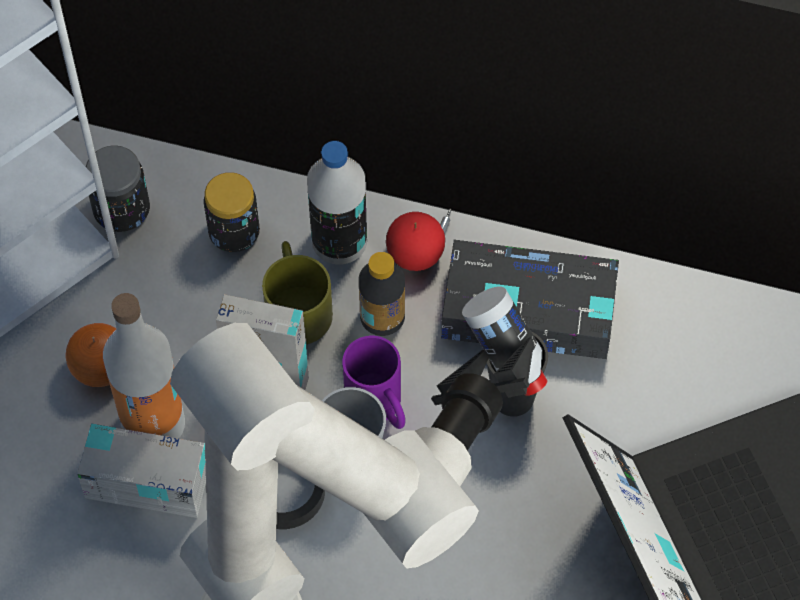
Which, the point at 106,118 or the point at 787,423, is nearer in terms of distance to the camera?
the point at 787,423

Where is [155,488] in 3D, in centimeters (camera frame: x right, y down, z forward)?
(-28.0, 21.6, 257.5)

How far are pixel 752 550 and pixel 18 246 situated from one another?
96.9 cm

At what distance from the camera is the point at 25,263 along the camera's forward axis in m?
2.775

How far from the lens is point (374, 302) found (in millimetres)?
2671

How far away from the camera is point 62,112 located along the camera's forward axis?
2489 millimetres

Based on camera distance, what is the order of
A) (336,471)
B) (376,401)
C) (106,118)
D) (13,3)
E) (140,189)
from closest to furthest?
1. (336,471)
2. (13,3)
3. (376,401)
4. (140,189)
5. (106,118)

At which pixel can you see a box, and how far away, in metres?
(143, 470), 2.581 metres

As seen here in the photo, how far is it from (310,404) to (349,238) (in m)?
0.705

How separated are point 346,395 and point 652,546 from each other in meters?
0.396

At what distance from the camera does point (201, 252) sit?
2.801 metres

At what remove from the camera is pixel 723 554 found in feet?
8.517

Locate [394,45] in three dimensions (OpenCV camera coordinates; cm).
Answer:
(-0.8, -34.8, 307.0)

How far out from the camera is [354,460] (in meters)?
2.131

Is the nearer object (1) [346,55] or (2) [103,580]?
(2) [103,580]

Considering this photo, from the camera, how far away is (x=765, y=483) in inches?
103.80

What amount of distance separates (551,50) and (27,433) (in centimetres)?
86.3

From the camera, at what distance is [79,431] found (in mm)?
2686
